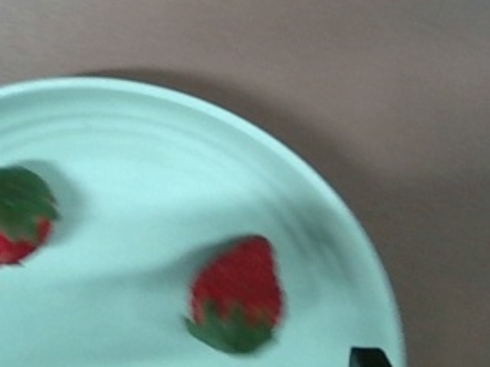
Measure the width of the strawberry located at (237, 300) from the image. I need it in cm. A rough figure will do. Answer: ~3 centimetres
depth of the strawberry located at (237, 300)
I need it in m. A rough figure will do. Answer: ~0.20 metres
